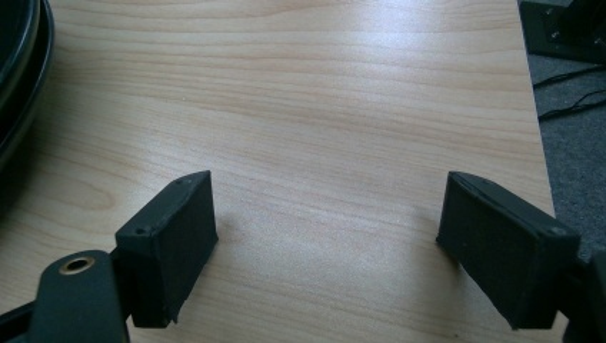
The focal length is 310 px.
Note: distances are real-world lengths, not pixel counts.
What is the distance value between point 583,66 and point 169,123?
1.698 meters

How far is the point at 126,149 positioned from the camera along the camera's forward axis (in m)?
0.121

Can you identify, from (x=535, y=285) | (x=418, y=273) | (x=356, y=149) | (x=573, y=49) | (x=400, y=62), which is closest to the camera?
(x=535, y=285)

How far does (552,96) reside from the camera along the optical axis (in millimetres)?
1186

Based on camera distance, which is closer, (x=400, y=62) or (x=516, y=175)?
(x=516, y=175)

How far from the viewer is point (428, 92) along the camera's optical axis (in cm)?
13.4

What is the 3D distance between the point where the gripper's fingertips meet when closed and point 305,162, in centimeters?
1.4

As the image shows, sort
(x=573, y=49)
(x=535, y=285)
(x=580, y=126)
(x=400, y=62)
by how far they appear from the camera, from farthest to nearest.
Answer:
(x=573, y=49), (x=580, y=126), (x=400, y=62), (x=535, y=285)

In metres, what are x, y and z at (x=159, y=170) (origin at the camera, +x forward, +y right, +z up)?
(0.116, -0.054, 0.000)

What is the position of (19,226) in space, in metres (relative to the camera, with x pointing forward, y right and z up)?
(0.106, -0.097, -0.019)

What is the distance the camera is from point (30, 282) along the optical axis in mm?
97

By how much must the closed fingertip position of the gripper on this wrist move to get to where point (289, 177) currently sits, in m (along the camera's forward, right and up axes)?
(0.002, -0.014, 0.004)

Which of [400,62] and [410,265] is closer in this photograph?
[410,265]

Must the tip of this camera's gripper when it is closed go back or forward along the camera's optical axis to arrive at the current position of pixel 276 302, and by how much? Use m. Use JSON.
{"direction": "back", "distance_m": 0.019}

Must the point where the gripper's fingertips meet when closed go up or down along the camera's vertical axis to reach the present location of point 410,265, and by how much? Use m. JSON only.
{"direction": "down", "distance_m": 0.023}

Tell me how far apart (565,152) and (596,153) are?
102mm

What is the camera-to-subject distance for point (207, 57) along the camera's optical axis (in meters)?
0.145

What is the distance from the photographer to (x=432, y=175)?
4.50 inches

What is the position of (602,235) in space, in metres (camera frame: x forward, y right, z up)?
(0.913, 0.885, -0.189)

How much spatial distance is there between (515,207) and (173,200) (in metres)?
0.075

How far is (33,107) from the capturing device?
0.316 ft

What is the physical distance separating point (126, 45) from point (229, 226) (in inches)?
4.33

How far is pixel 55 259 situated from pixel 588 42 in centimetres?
184.1

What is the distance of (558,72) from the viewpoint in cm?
124.5

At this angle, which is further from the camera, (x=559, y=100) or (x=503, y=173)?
(x=559, y=100)

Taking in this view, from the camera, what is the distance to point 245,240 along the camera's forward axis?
0.103 m

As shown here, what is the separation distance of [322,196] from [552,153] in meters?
1.276
